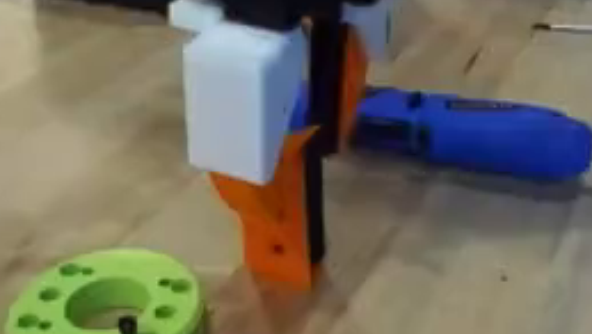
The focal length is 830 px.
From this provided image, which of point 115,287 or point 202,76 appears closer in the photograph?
point 202,76

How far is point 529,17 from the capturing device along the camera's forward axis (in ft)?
2.49

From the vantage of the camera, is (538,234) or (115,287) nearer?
(115,287)

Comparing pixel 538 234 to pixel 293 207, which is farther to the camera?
pixel 538 234

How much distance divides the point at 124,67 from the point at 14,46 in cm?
9.7

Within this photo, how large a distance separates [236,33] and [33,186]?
0.26 metres

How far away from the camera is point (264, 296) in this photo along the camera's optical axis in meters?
0.44

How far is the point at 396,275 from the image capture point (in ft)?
1.46

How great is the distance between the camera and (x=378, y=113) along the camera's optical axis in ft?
1.76

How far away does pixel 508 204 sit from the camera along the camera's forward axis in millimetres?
501

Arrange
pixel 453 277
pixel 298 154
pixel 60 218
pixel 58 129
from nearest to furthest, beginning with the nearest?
pixel 298 154 < pixel 453 277 < pixel 60 218 < pixel 58 129

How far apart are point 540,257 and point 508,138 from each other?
8.4 centimetres

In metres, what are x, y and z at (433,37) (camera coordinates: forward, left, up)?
(0.724, -0.119, 0.111)

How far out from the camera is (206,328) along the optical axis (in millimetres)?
415

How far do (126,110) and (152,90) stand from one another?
0.114ft

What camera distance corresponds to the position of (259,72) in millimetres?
319

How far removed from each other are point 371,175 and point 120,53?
0.26 meters

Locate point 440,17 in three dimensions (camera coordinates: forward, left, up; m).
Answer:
(0.759, -0.131, 0.135)

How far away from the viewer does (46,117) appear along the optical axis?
0.61 metres

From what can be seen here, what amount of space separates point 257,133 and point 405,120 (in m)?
0.21

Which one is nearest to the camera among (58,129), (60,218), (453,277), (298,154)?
(298,154)

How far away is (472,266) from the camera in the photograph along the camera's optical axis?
451 millimetres

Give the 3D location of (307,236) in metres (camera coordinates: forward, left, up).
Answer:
(0.425, -0.006, -0.035)
